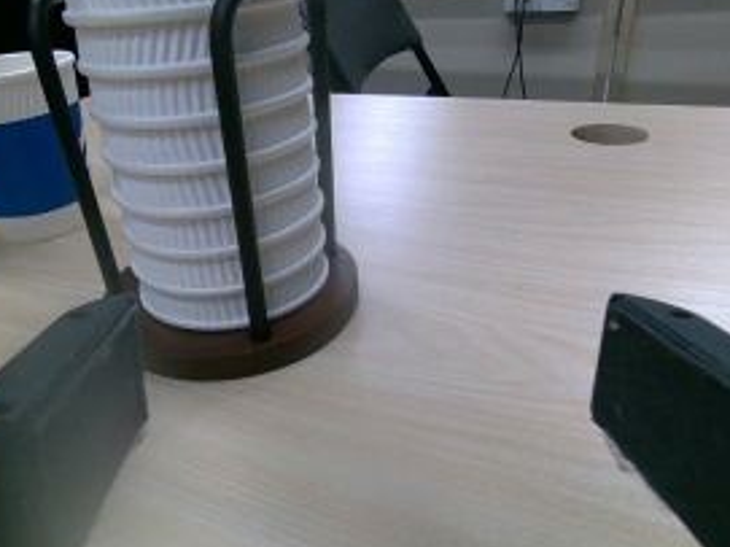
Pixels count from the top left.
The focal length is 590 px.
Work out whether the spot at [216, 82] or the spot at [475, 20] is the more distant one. spot at [475, 20]
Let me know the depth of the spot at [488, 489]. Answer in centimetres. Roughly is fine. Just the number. 16
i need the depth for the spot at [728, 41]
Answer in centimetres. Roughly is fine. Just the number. 140
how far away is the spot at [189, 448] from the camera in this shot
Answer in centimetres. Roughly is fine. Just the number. 18
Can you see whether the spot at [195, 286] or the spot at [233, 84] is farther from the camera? spot at [195, 286]
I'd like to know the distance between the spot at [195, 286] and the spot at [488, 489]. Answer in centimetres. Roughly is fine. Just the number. 12
